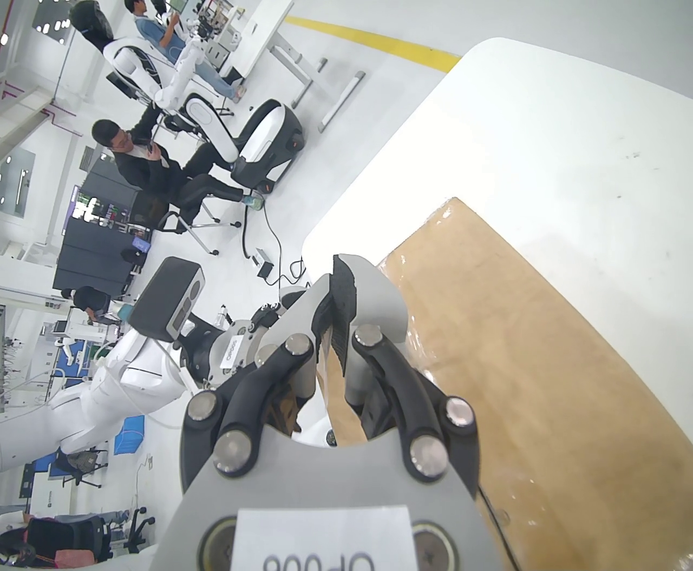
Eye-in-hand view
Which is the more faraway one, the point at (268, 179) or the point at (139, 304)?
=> the point at (268, 179)
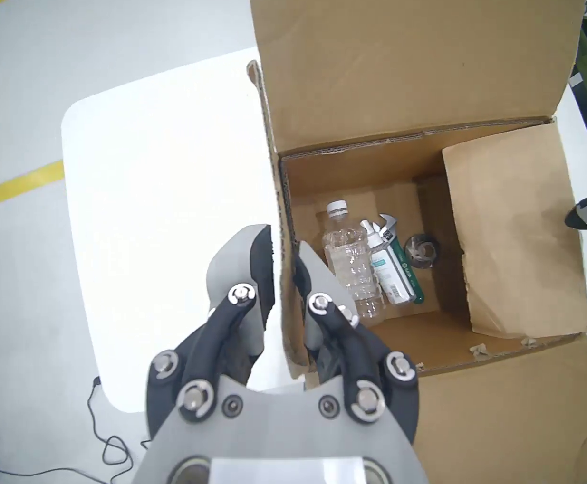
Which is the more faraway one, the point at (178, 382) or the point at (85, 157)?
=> the point at (85, 157)
